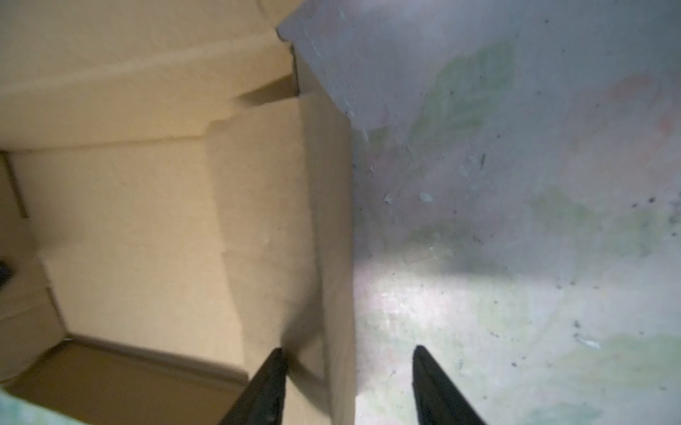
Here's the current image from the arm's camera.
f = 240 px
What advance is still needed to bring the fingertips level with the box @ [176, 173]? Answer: about 0.077m
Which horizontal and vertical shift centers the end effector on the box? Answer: left: 0.102m / up: 0.047m
